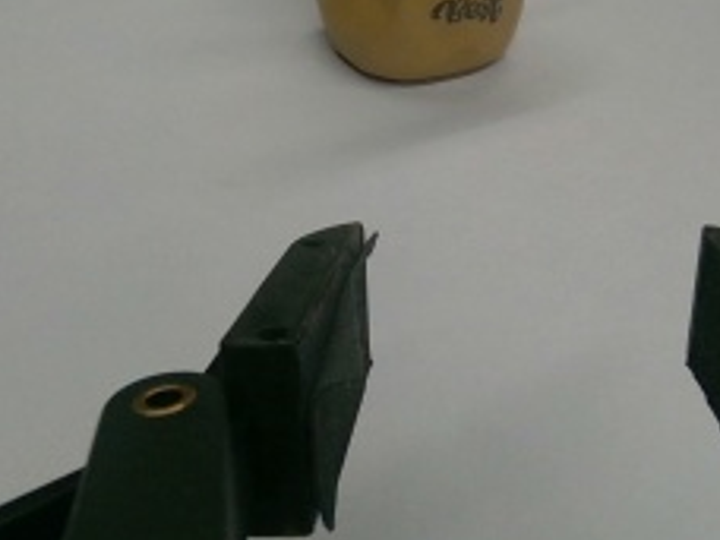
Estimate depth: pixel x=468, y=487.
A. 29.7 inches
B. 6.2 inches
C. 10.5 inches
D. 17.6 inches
B.

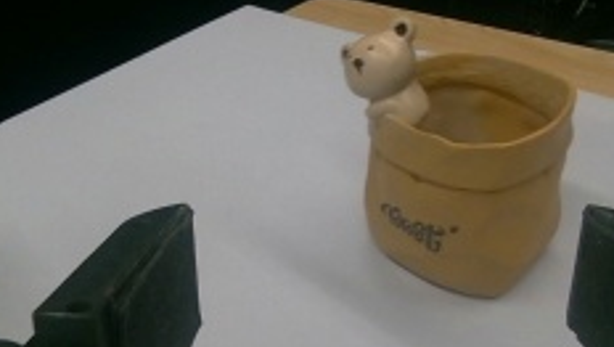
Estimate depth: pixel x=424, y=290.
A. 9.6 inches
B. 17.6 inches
A.

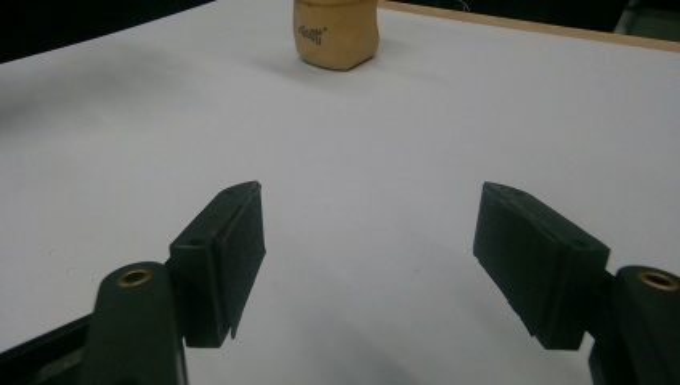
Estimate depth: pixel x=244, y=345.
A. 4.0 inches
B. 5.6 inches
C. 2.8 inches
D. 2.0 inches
B.

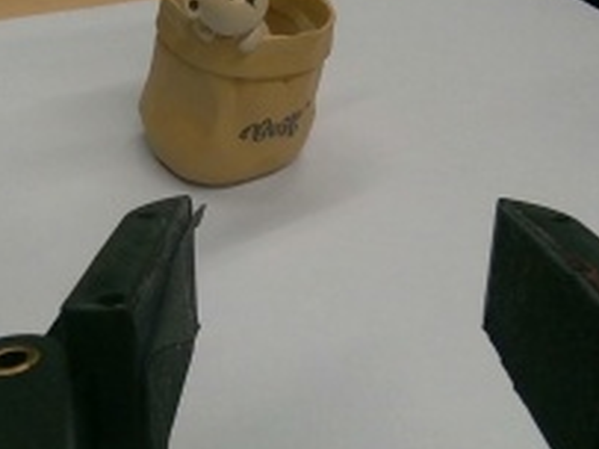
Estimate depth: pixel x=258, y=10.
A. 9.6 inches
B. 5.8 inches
A.

